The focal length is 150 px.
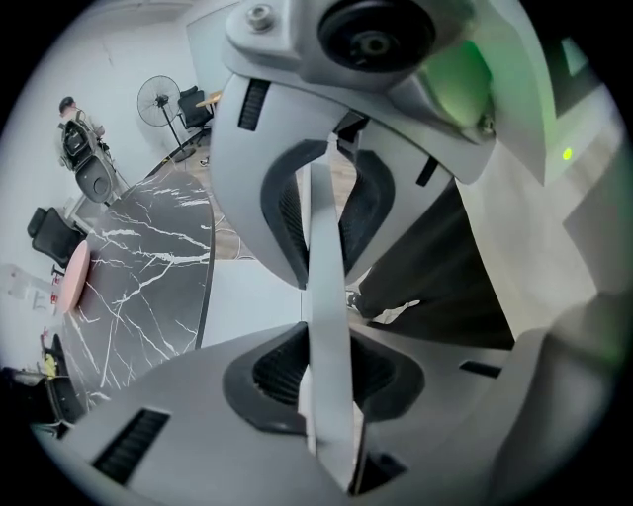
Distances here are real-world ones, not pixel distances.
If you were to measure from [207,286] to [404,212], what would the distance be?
25.6 cm

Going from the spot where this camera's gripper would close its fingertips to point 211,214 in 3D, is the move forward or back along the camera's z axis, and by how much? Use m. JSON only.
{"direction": "forward", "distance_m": 0.143}

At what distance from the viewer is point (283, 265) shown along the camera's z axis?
97 millimetres

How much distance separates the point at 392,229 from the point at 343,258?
34 mm

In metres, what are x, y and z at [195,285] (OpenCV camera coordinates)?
(-0.187, 0.052, 0.190)

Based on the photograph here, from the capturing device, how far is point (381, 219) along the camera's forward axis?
0.080 meters

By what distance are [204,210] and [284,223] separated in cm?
28.5

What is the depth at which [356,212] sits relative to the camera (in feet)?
0.322

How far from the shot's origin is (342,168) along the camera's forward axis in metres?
1.534

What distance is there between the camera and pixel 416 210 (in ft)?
0.240

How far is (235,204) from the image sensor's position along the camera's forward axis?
2.53 inches

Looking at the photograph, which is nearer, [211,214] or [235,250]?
[211,214]

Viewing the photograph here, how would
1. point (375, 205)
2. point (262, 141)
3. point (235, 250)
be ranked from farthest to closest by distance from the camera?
1. point (235, 250)
2. point (375, 205)
3. point (262, 141)

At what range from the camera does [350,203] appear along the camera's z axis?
0.103 meters

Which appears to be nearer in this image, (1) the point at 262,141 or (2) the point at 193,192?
(1) the point at 262,141

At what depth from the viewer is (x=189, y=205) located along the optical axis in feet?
0.862

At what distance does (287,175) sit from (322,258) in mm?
45

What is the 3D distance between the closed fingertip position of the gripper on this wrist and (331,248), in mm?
61

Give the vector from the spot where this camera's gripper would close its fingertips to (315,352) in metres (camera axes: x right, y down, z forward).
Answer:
(-0.009, -0.011, -0.054)

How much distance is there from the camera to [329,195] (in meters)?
0.101

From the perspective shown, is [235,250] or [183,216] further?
[235,250]

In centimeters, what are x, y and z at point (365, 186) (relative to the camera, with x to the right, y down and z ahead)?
(3.0, -4.1, 8.7)

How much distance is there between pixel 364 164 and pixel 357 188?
0.119ft

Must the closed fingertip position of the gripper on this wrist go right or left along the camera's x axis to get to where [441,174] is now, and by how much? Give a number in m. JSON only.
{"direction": "right", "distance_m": 0.054}

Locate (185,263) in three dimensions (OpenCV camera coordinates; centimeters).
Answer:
(-22.2, 2.0, 20.4)

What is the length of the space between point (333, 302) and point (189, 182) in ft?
1.514

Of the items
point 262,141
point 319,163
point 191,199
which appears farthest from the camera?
point 191,199
